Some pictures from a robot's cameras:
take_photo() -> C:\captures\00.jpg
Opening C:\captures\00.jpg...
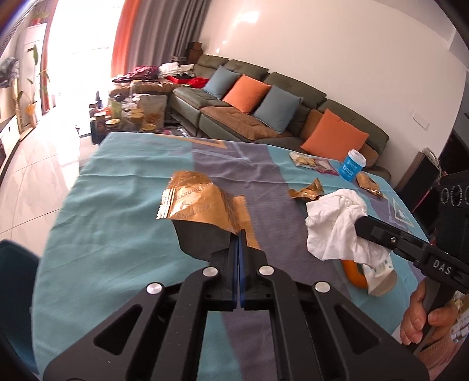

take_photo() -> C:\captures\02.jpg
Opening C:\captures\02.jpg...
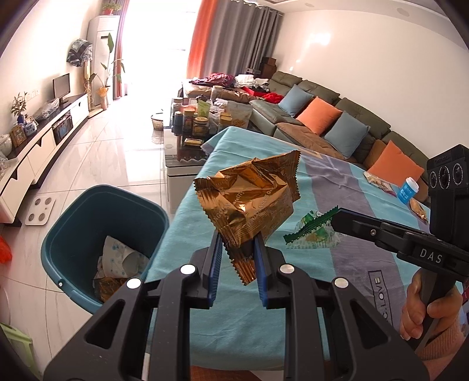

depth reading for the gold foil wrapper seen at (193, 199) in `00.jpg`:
0.110 metres
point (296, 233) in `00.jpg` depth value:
0.235 metres
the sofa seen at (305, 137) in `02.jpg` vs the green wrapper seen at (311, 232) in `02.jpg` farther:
The sofa
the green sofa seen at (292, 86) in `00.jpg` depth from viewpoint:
1.539 metres
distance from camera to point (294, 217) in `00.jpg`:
0.258 metres
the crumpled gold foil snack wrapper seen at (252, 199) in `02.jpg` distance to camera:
0.123 metres
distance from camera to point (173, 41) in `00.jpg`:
2.386 metres
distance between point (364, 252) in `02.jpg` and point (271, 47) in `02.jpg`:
4.085 metres
